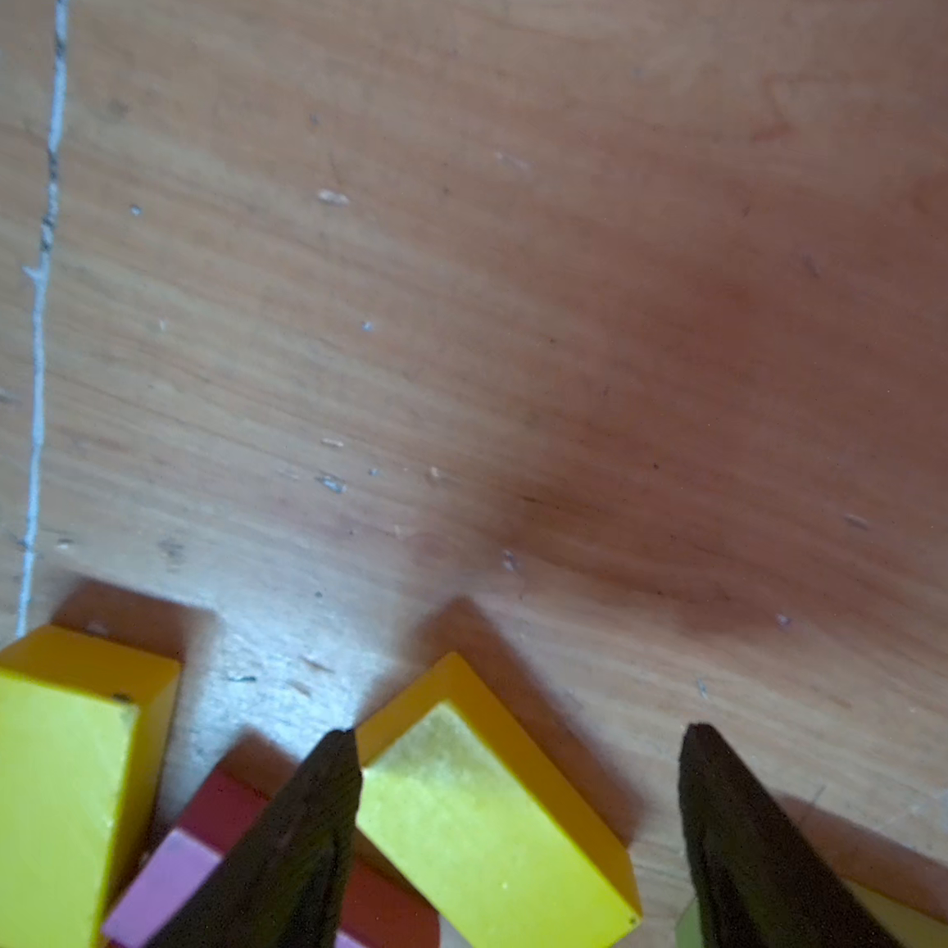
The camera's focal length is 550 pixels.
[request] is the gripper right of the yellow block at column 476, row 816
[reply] yes
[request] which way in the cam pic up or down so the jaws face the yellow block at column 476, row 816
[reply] down
